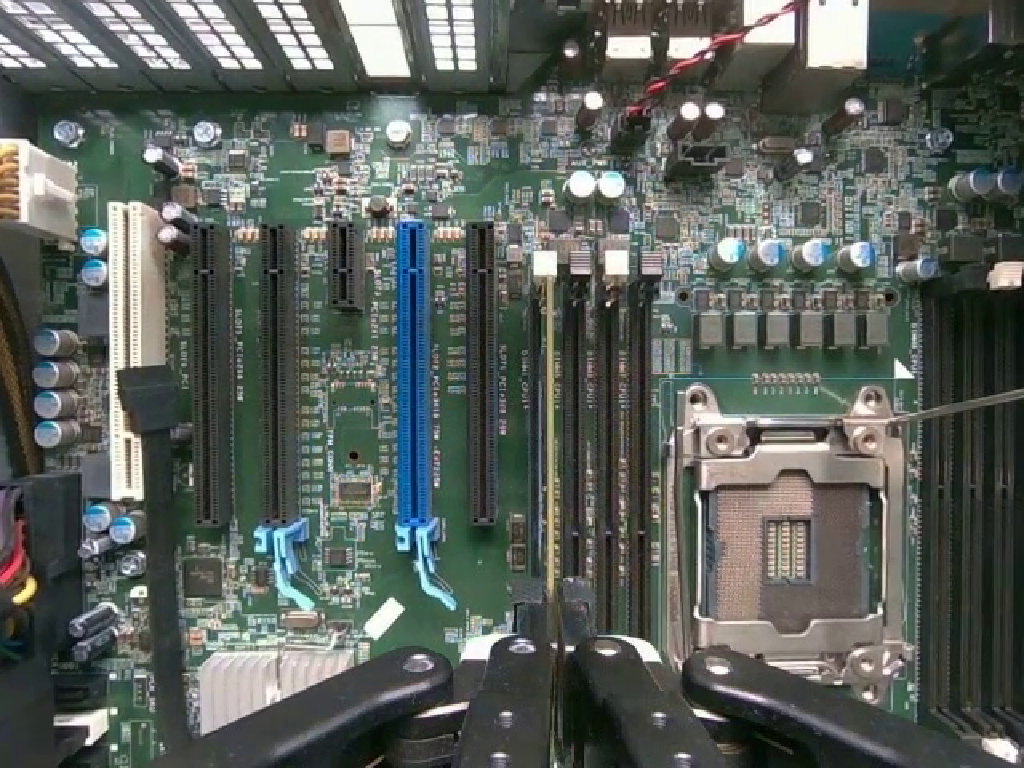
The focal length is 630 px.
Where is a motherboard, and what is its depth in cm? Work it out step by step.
Position in the image: (488, 344)
Edges: (37, 433), (889, 416)
Size in the image = sqrt((889 - 37)^2 + (433 - 416)^2) = 852 px
Physical size ≈ 26.2 cm
Distance from the camera = focal length * physical size / size in the image = 630 * 26.2 / 852 = 19.4 cm
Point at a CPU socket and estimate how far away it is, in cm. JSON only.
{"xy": [788, 528], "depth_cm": 19.7}
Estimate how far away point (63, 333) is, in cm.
18.8
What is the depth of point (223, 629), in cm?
19.6
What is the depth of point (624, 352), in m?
0.196
